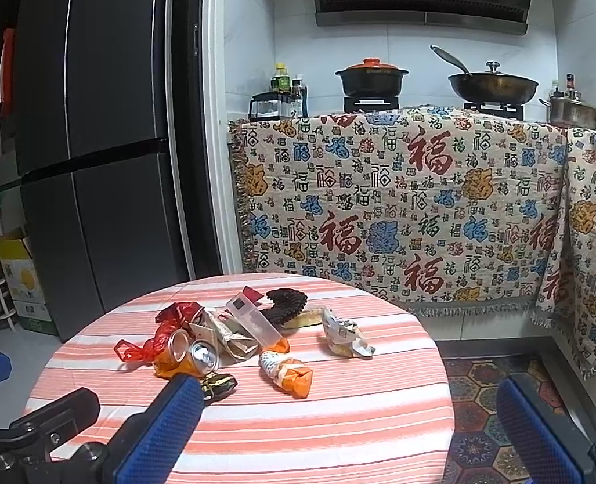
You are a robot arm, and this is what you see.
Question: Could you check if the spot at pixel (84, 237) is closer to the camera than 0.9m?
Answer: No.

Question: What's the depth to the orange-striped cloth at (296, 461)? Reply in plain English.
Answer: 0.336m or so.

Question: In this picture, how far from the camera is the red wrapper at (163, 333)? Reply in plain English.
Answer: 0.523m, roughly.

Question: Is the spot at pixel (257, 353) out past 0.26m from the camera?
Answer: Yes.

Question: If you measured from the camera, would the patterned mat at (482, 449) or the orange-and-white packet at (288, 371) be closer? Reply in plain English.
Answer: Closer: the orange-and-white packet

